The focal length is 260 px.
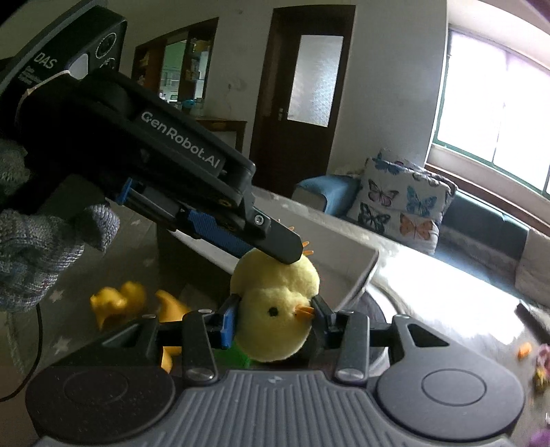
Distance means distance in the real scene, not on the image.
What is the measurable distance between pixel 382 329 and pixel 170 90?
4.66 meters

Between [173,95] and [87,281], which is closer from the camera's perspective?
[87,281]

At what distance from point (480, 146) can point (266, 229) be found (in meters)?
2.82

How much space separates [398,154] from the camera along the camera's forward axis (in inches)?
69.05

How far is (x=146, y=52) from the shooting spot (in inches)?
121.70

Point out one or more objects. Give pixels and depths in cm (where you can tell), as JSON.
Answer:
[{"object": "green toy", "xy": [241, 358]}, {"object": "yellow plush chick", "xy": [275, 327], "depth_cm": 12.4}]

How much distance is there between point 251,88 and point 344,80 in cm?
105.1

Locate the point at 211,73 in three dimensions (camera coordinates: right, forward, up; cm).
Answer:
(-79.5, 256.2, 202.2)

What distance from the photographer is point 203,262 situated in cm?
29.0

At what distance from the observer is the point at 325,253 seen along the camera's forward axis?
1.350 ft

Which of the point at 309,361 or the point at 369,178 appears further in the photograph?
the point at 369,178

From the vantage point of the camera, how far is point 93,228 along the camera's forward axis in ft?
0.32

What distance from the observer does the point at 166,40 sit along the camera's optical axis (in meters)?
2.99

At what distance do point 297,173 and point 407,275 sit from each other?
2.20m

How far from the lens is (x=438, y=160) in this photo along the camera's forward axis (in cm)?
203.9

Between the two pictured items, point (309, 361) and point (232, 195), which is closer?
point (232, 195)

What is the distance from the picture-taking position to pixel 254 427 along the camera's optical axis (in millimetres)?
39

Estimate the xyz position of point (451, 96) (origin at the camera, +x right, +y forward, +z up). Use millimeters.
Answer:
(1750, 1841, 1445)
